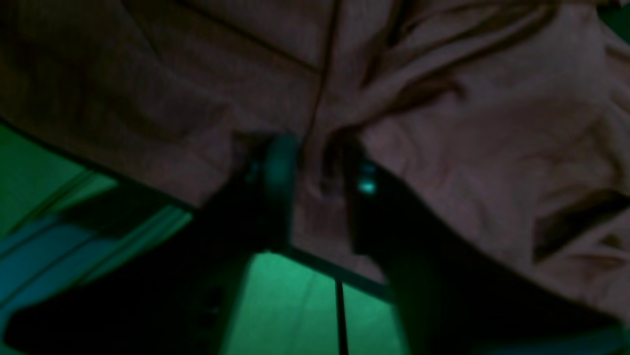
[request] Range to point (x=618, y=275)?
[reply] 19.2 centimeters
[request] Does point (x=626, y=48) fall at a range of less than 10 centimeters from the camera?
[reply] no
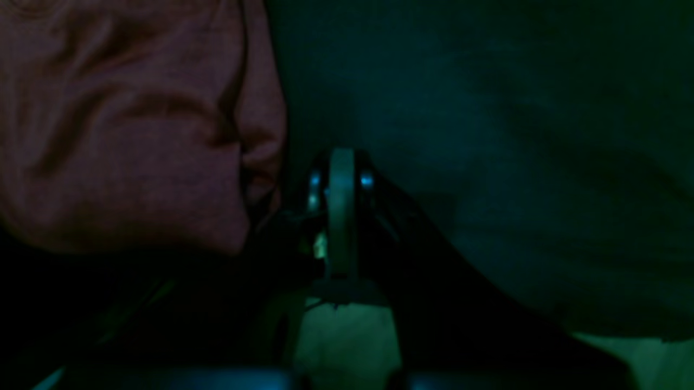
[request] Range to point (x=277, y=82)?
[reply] 16.0 centimeters
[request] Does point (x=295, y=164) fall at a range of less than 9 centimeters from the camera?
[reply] no
